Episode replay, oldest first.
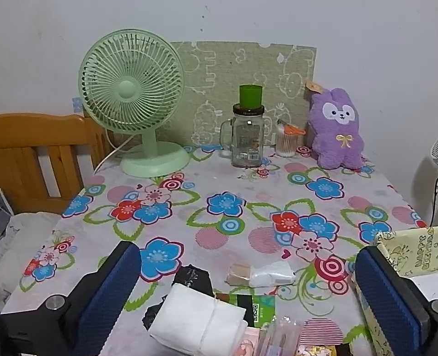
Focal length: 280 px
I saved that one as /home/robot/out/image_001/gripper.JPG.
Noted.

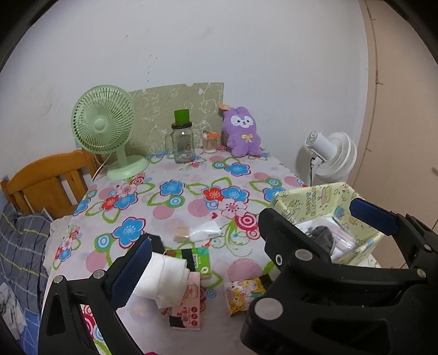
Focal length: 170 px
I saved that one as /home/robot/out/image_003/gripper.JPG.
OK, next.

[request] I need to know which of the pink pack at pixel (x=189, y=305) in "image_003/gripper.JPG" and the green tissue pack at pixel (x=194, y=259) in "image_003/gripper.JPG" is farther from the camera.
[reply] the green tissue pack
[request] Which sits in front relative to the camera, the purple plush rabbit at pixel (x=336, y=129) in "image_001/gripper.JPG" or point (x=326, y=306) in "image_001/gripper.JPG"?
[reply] point (x=326, y=306) in "image_001/gripper.JPG"
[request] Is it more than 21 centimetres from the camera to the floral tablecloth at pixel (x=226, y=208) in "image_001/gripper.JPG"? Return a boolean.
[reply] true
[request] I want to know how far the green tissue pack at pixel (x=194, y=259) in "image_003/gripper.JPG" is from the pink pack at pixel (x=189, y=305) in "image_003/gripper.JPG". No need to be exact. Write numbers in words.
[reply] eight centimetres
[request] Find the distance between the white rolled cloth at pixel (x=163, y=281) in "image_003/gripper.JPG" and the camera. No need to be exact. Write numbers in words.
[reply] twenty centimetres
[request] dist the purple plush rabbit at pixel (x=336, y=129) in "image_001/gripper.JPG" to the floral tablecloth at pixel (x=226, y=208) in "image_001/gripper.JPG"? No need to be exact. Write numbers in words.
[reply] thirty-four centimetres
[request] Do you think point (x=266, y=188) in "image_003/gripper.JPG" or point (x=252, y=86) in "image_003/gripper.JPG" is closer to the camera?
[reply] point (x=266, y=188) in "image_003/gripper.JPG"
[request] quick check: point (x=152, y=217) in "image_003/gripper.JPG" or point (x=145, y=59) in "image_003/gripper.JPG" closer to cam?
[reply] point (x=152, y=217) in "image_003/gripper.JPG"
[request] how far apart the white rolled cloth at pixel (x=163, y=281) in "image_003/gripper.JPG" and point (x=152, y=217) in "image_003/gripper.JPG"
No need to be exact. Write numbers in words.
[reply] nineteen centimetres
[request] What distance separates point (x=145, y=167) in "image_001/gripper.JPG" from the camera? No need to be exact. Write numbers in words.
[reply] sixty-three centimetres
